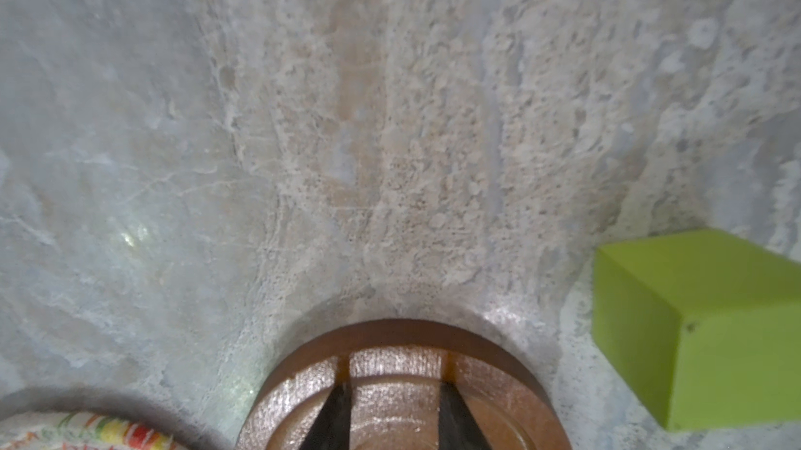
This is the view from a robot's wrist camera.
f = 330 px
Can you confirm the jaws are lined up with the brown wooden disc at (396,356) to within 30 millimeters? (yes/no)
Yes.
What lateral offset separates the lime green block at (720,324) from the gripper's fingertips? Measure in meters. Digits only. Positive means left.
-0.064
